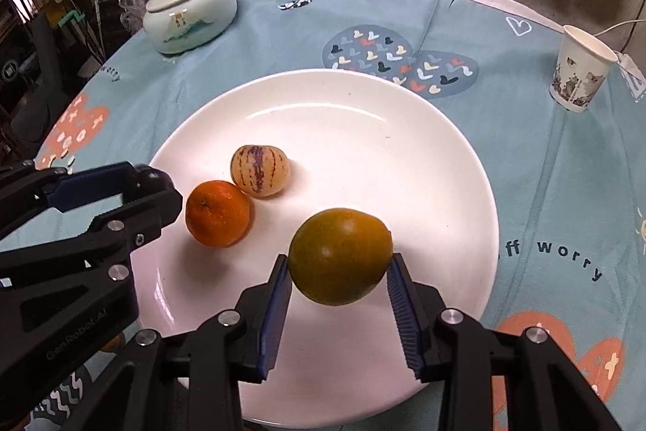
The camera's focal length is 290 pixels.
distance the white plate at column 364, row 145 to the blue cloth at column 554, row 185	171 millimeters.
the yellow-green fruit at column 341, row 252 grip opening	37 millimeters.
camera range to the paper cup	211 millimeters.
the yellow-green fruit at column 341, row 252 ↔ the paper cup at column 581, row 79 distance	305 millimeters.
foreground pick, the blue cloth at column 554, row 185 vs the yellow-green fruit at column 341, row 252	The yellow-green fruit.
